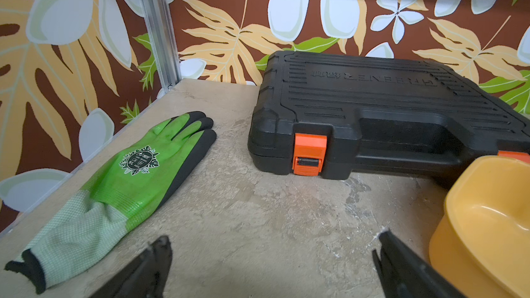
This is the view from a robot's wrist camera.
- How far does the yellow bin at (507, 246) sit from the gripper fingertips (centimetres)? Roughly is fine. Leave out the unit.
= 28
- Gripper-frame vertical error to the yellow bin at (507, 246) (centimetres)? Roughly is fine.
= down 12
